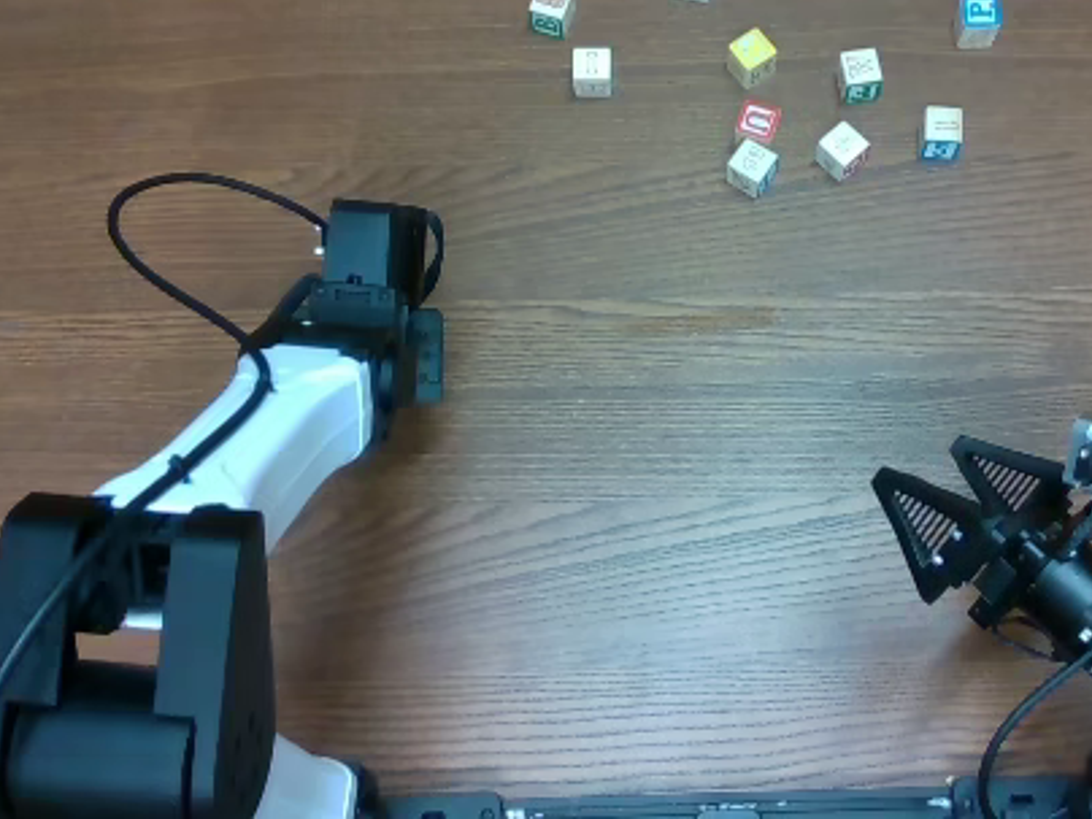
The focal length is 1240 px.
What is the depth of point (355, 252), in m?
0.71
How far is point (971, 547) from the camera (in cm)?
67.9
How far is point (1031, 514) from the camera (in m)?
0.71
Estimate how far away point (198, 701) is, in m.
0.44
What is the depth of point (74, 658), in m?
0.49
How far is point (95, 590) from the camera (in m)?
0.49
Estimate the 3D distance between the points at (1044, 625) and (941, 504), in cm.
9.4
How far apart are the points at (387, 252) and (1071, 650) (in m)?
0.45
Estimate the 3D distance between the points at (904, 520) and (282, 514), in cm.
35.9
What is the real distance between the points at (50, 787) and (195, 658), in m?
0.07
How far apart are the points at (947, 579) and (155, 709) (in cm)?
42.3
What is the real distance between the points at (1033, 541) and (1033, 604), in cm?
4.6
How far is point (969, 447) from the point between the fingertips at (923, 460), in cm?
4.7
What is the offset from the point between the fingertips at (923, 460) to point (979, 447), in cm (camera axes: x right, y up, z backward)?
4.2, 0.6, -2.5
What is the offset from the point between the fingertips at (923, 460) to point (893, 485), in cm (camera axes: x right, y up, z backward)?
-2.7, -1.0, 4.5
